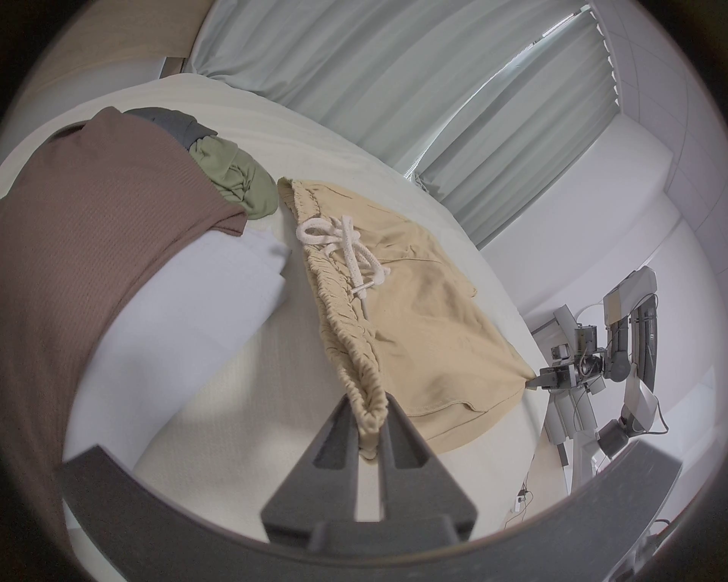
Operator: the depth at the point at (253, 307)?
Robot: 0.13 metres
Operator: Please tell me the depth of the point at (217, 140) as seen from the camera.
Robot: 0.17 metres
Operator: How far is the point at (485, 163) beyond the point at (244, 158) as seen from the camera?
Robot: 1.03 metres
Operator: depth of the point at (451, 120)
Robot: 0.92 metres
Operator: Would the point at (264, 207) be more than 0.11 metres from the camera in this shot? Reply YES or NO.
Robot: YES
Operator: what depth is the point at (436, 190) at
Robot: 1.37 metres
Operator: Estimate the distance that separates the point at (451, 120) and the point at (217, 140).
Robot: 1.37 metres
